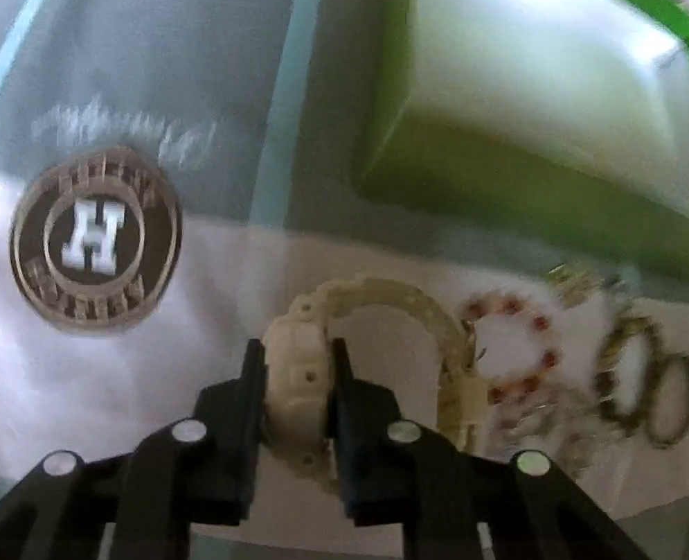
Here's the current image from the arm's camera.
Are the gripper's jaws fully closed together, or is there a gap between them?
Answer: Open, with a gap between them
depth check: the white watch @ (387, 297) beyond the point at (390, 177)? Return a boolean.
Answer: false
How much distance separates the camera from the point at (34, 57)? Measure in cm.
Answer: approx. 16.2 cm
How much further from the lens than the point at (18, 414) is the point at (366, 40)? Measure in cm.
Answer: approx. 7.4 cm
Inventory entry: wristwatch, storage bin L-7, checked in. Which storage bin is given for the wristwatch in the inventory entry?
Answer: L-7
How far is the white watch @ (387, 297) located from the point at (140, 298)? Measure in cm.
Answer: approx. 9.8 cm
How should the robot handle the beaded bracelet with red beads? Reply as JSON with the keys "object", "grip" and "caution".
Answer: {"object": "beaded bracelet with red beads", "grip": "pinch it gently by one side of the loop", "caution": "avoid pulling hard or snagging the jewellery lying next to it"}
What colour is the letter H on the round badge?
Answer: White
